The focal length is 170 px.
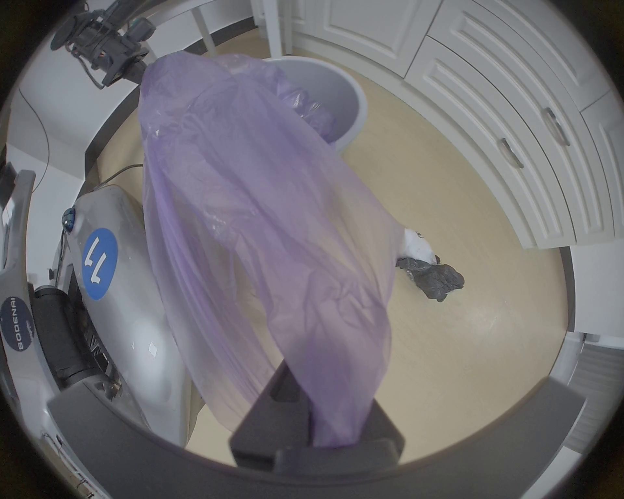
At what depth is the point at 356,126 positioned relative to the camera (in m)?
0.157

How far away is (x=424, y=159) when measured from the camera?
41.5cm

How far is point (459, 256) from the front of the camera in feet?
1.282

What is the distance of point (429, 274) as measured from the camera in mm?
309

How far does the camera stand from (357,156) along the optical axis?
41.0cm

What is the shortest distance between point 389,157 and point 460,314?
499mm

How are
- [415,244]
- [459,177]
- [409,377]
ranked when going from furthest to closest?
[459,177]
[409,377]
[415,244]

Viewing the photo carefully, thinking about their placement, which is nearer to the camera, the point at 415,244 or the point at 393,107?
the point at 415,244

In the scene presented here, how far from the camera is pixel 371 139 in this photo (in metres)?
0.416

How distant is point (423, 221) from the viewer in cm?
39.7

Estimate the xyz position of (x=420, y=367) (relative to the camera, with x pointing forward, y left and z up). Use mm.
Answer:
(366, -309, -333)

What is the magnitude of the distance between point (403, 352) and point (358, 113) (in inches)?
20.18

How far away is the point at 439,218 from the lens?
0.399 metres

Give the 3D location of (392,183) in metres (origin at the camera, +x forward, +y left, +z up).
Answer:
(0.404, -0.213, 0.175)

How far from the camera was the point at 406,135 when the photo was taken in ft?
1.383

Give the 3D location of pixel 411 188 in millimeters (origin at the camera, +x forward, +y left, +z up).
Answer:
(405, -274, 168)

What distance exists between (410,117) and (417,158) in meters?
0.176

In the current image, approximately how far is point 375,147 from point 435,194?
0.216 meters

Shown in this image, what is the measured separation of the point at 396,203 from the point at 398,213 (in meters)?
0.026

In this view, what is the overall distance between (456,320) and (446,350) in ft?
0.304

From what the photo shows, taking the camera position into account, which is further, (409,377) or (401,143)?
(401,143)

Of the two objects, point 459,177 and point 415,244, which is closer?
point 415,244

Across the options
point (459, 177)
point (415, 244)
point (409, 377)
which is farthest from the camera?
point (459, 177)
